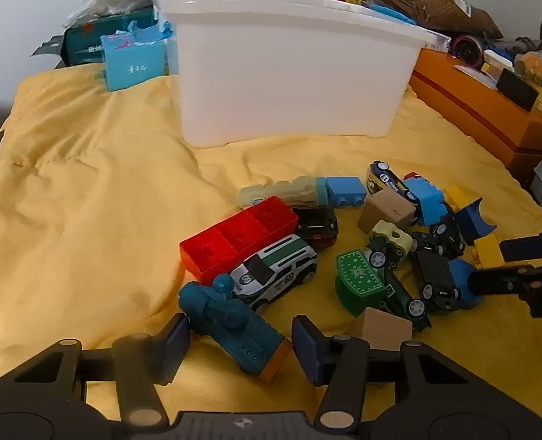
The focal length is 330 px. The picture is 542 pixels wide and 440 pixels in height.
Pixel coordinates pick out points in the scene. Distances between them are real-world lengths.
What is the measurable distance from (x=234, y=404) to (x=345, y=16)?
287mm

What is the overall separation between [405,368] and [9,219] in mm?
260

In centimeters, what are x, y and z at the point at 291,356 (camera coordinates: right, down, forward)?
(1.2, 7.2, 16.0)

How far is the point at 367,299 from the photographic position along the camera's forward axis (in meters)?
0.175

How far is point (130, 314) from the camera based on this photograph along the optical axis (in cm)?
16.0

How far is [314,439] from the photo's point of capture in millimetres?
51

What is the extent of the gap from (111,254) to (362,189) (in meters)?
0.196

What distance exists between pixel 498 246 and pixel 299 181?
166 mm

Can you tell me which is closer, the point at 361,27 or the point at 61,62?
the point at 361,27

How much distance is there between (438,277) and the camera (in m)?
0.200

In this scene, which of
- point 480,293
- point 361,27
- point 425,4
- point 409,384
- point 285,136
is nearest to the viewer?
point 409,384

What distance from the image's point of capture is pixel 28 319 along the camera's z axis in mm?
146

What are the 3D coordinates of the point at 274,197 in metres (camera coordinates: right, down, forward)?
(0.003, -0.015, 0.217)

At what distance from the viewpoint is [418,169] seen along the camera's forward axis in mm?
317

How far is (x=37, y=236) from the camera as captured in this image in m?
0.189

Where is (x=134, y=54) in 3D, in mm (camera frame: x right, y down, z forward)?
(-174, -226, 362)

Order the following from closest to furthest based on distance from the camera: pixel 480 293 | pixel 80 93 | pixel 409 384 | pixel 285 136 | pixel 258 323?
pixel 409 384, pixel 258 323, pixel 480 293, pixel 285 136, pixel 80 93

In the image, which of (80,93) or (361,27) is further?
(80,93)

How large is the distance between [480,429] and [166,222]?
0.209m

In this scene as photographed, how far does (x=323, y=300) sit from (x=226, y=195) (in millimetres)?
106

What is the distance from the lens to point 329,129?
1.086ft

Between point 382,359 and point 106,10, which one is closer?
point 382,359

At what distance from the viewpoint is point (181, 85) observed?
0.254 metres
